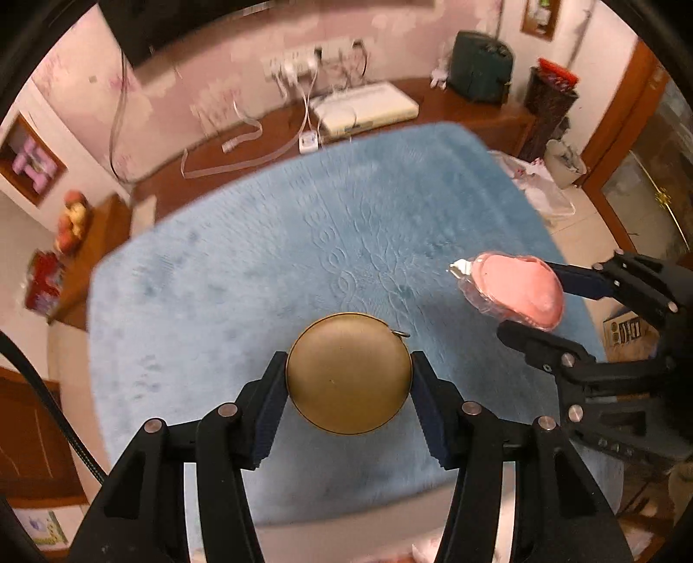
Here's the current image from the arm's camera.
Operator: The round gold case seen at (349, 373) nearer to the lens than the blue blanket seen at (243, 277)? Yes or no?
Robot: Yes
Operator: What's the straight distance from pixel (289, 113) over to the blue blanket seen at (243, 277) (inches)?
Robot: 33.2 in
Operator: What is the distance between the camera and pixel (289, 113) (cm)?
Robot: 81.1 cm
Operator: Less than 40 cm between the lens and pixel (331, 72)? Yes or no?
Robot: No
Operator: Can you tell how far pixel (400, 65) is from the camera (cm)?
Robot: 80.2 cm
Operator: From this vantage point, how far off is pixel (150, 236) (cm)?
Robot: 30.5 cm
